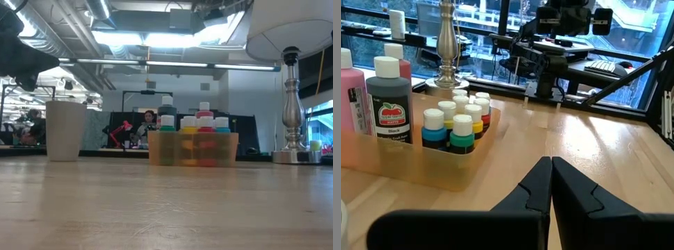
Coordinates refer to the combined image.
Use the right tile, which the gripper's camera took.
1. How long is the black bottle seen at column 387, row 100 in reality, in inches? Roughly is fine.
~4 inches.
